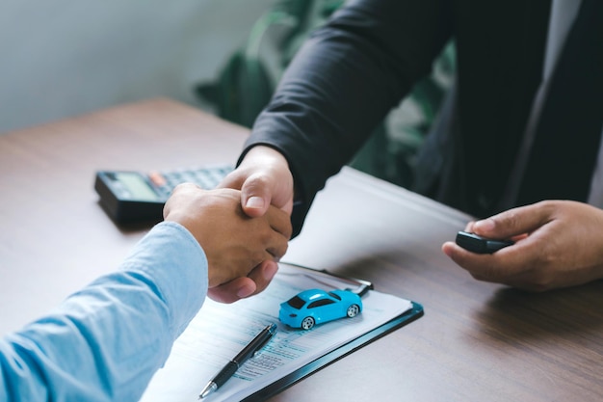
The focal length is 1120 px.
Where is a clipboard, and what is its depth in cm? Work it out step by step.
Position in the image: (260, 314)
Edges: (143, 395), (420, 305)
Size in pixels = sqrt((420 - 143)^2 + (395 - 305)^2) = 291 px
Physical size ≈ 25.0 cm
Depth = focal length * physical size / size in pixels = 1120 * 25.0 / 291 = 96.2 cm
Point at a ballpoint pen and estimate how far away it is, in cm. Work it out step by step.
Position in the image: (239, 360)
Edges: (198, 398), (275, 325)
Size in pixels = sqrt((275 - 198)^2 + (398 - 325)^2) = 106 px
Physical size ≈ 8.7 cm
Depth = focal length * physical size / size in pixels = 1120 * 8.7 / 106 = 91.9 cm
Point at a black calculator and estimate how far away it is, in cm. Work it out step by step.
Position in the image: (148, 190)
Edges: (99, 201), (233, 168)
Size in pixels = sqrt((233 - 99)^2 + (201 - 168)^2) = 138 px
Physical size ≈ 14.4 cm
Depth = focal length * physical size / size in pixels = 1120 * 14.4 / 138 = 116.9 cm
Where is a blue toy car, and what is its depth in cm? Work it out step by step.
Position in the image: (319, 308)
Edges: (278, 314), (361, 301)
Size in pixels = sqrt((361 - 278)^2 + (314 - 301)^2) = 84 px
Physical size ≈ 7.3 cm
Depth = focal length * physical size / size in pixels = 1120 * 7.3 / 84 = 97.3 cm
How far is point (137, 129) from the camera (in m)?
1.41
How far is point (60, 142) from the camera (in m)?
1.34
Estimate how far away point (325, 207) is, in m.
1.22
